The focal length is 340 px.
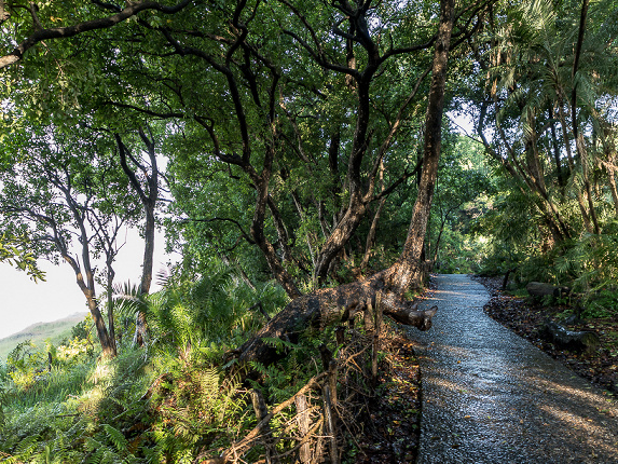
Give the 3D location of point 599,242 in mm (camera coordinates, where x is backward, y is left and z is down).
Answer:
(-7583, -6131, 221)

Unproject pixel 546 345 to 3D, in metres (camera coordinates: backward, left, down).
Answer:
(-6.32, -4.21, 2.04)

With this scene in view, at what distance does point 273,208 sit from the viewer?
1064 cm

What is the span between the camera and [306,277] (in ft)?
45.7

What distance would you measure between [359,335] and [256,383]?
1.50 metres

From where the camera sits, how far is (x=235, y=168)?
10340mm

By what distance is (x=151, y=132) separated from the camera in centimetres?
1302

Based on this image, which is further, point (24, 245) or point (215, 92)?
point (215, 92)

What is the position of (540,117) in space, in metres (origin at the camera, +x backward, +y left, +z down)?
(-10.78, -7.03, -3.50)

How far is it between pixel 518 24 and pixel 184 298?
10304mm

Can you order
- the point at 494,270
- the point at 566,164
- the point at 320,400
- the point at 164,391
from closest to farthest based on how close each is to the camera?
the point at 320,400, the point at 164,391, the point at 566,164, the point at 494,270

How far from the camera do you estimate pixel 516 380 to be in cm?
492

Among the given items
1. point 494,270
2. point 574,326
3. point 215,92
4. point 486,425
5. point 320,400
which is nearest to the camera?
point 320,400

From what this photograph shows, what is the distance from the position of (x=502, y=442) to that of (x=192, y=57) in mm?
7921

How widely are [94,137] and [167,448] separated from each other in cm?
1122

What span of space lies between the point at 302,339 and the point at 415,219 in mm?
2988

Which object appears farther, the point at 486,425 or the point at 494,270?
the point at 494,270

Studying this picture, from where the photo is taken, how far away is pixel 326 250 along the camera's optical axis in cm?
900

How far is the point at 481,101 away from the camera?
39.0 ft

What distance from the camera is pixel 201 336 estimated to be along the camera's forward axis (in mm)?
5750

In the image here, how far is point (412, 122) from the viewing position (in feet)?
35.6

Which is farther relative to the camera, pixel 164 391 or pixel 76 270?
pixel 76 270

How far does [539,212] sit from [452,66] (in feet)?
16.4
